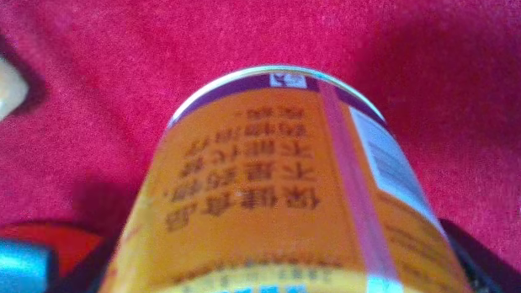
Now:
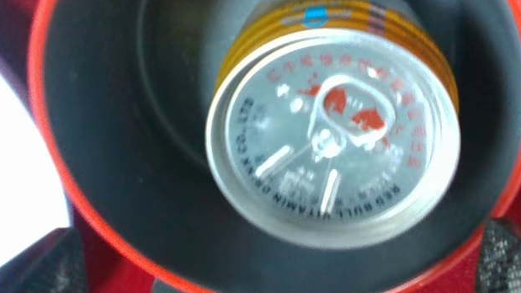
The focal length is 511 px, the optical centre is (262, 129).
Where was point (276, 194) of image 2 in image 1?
out of view
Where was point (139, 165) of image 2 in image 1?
out of view
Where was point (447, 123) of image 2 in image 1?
out of view
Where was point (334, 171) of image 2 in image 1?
out of view
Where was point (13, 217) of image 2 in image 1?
out of view
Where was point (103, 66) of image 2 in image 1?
out of view
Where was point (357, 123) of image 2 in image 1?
out of view
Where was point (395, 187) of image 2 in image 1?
out of view
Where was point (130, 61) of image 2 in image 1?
out of view
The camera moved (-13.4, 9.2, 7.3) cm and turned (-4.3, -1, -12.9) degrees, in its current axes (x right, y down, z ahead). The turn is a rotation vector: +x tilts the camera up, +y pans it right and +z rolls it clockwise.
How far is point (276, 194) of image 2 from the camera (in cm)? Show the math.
Match in image 1: out of view, so can't triangulate
Estimated depth ≈ 13.6 cm
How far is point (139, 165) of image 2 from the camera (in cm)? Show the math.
Match in image 1: out of view, so can't triangulate
Estimated depth ≈ 20.4 cm
